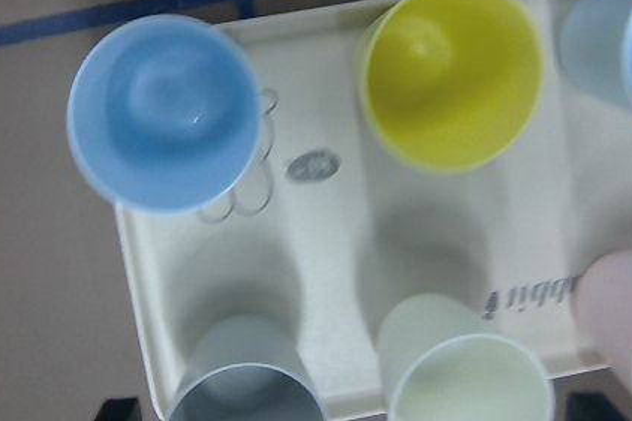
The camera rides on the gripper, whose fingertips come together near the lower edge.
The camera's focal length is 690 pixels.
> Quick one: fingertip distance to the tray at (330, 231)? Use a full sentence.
The distance from the fingertips to the tray is 8.7 inches.
